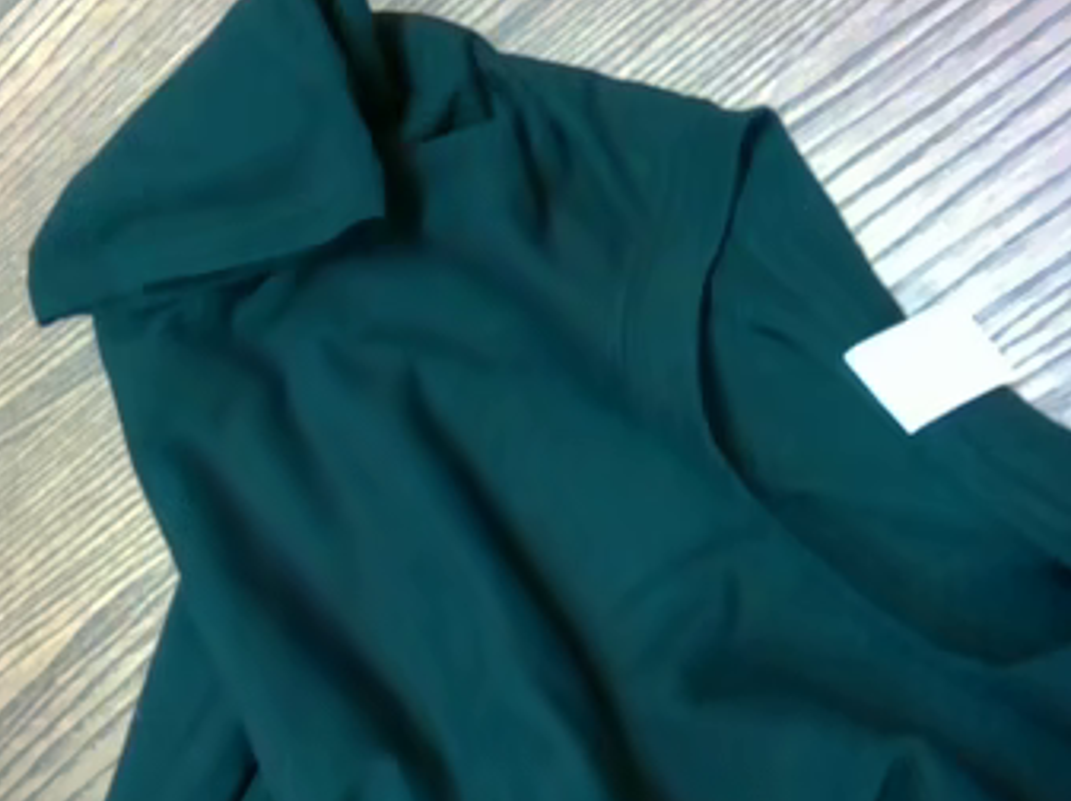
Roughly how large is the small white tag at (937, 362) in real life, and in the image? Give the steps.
True size ~ 3.3 cm
Opposite edges: (876, 393), (989, 337)
Apparent size = sqrt((989 - 876)**2 + (393 - 337)**2) = 126 px
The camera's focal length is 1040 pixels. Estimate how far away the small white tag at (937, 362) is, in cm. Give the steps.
Depth = focal length * true size / apparent size = 1040 * 3.3 / 126 = 27.2 cm
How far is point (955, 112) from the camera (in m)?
0.294
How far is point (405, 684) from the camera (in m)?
0.326
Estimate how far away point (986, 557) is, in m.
0.274
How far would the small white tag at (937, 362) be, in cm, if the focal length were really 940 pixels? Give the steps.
Depth = focal length * true size / apparent size = 940 * 3.3 / 126 = 24.6 cm
